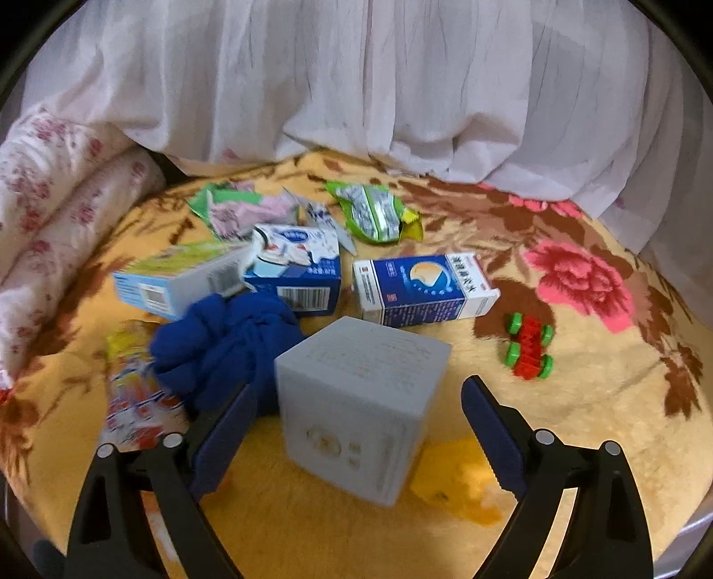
- the light blue box at (178, 280) camera range: 5.3 inches
- distance the yellow wrapper at (463, 485) to the point at (581, 362): 7.1 inches
- the snack packet at (133, 392) depth from viewpoint: 4.2 inches
- sensor-to-yellow wrapper at (463, 485) distance: 3.9 inches
- the blue cloth ball at (227, 348) depth from viewpoint: 5.2 inches
- nearer the camera, the point at (342, 100) or the grey cube box at (361, 405): The grey cube box at (361, 405)
- the milk carton at (298, 271) depth value: 7.2 inches
